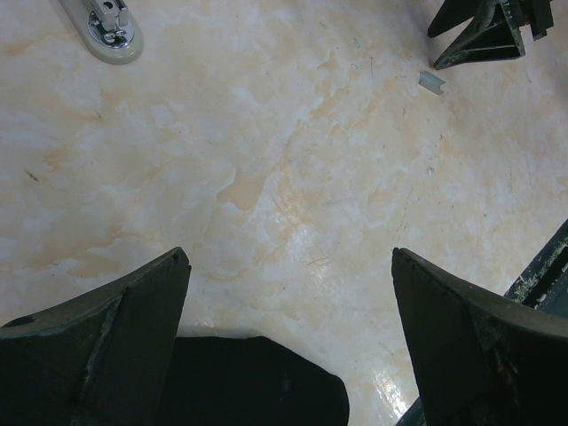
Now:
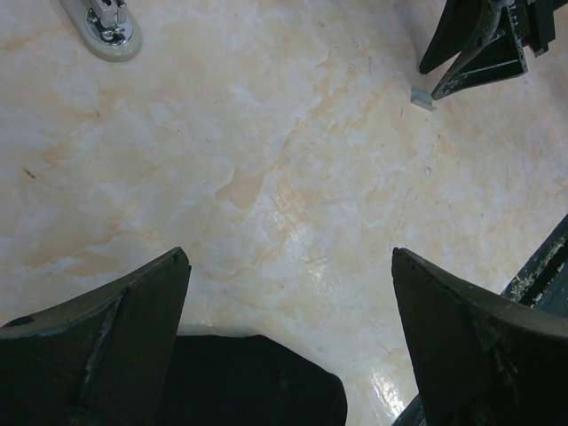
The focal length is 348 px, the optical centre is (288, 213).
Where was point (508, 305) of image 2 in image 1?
on the gripper
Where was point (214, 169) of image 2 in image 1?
[215, 170]
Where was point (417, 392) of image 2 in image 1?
[418, 393]
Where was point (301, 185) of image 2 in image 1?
[302, 186]
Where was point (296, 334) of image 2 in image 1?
[298, 335]
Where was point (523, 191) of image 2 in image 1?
[526, 191]
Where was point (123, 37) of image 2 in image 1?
[125, 40]
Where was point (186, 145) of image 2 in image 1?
[188, 146]
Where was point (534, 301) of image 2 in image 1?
[538, 302]
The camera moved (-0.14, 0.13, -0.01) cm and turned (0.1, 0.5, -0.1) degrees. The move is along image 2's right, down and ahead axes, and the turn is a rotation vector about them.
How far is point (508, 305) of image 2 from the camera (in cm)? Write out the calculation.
Same point in image 1: it moves with the camera, so can't triangulate
Depth by eye: about 8.5 cm
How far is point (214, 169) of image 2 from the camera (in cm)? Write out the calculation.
Same point in image 1: (215, 170)
Lens distortion: small
With the camera's turn undone = (215, 170) rotated by (-0.1, -0.5, 0.1) degrees = (212, 170)
Disparity in x = 212 - 214 = -2 px, too small to triangulate
Depth by eye: about 25.9 cm
